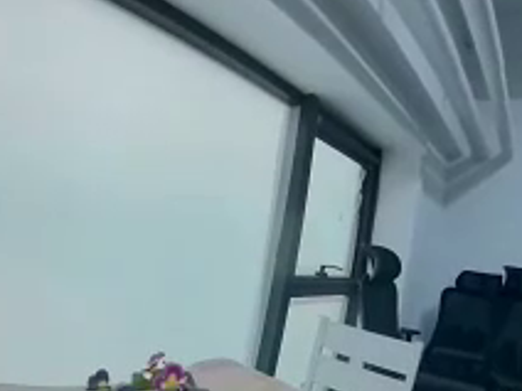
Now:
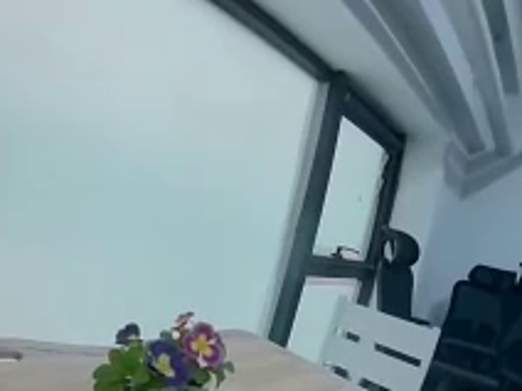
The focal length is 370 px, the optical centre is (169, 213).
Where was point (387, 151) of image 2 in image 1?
[364, 167]
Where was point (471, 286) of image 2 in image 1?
[458, 292]
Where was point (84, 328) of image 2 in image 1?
[64, 368]
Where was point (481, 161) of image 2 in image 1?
[459, 167]
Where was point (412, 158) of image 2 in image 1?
[389, 172]
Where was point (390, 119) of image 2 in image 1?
[364, 135]
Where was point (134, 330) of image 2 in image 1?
[104, 376]
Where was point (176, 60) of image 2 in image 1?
[145, 97]
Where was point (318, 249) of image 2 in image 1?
[301, 270]
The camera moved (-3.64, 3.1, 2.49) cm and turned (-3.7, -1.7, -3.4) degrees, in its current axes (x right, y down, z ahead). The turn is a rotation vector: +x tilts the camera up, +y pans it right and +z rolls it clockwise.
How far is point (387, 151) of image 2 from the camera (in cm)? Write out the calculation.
Same point in image 1: (364, 167)
Lens distortion: too large to triangulate
Depth ≈ 201.9 cm
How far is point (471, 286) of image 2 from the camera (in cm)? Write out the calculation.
Same point in image 1: (458, 292)
Lens distortion: too large to triangulate
Depth ≈ 207.1 cm
